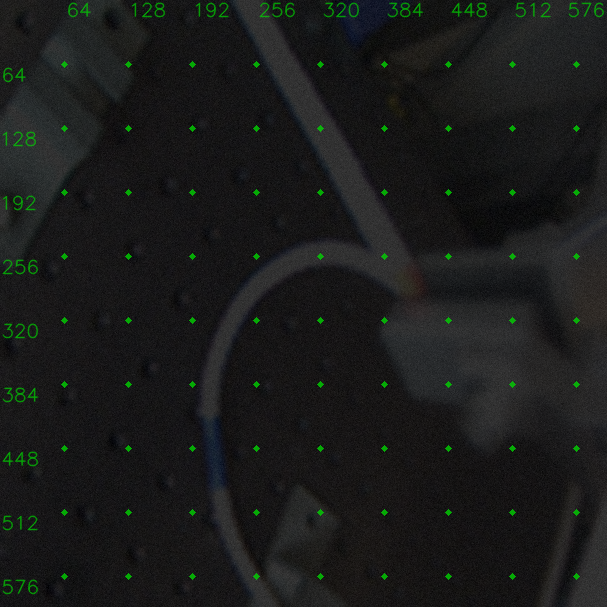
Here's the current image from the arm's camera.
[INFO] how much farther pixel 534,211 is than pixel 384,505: 793 millimetres
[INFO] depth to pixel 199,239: 250 millimetres
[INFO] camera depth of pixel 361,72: 311 millimetres
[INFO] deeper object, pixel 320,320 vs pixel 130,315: Pixel 320,320
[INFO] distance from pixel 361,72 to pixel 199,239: 120 millimetres
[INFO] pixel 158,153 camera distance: 238 millimetres
